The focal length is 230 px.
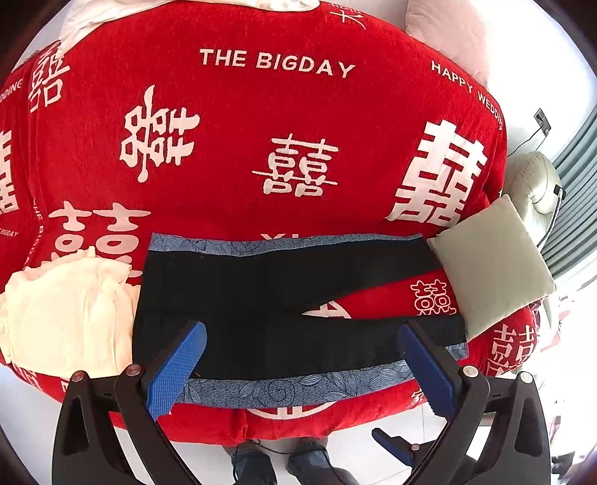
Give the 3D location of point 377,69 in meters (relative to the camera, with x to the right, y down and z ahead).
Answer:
(0.168, -0.402, 0.360)

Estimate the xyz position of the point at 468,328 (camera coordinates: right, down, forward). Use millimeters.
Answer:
(504, 223, 528)

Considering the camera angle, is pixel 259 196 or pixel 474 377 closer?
pixel 474 377

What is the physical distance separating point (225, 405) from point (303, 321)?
0.759 ft

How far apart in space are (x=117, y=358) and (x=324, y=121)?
65.1cm

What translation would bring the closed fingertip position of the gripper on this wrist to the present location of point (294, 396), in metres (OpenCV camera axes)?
(-0.011, 0.239, 0.253)

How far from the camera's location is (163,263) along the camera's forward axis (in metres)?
0.448

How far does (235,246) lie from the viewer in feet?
1.813

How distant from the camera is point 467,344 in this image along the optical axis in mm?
502

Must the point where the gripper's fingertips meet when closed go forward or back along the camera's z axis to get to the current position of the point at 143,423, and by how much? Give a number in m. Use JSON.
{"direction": "back", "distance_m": 0.086}

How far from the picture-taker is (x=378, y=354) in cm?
45.3

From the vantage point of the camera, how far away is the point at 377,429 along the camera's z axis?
0.162 m

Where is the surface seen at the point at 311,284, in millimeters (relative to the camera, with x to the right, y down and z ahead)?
(26, 68, 525)

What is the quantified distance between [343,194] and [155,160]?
1.491ft

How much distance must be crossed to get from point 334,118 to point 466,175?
0.496 meters

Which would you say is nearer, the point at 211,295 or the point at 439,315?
the point at 211,295

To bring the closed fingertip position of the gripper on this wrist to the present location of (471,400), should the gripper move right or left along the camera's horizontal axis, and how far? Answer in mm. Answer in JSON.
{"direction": "right", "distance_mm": 59}

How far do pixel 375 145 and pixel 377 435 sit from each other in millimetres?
545

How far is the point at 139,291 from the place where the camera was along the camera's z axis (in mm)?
404

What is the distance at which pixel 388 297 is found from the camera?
55.5 cm

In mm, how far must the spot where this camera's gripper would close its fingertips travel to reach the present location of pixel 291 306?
360

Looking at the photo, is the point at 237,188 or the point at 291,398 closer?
the point at 291,398

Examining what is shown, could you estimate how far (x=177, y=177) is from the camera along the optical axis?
0.448 meters

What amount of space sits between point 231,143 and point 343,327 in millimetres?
461

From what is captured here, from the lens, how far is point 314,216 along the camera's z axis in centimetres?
58.8

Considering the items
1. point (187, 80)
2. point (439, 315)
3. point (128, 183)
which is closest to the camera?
point (187, 80)

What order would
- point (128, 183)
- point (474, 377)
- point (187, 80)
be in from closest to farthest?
point (474, 377)
point (187, 80)
point (128, 183)
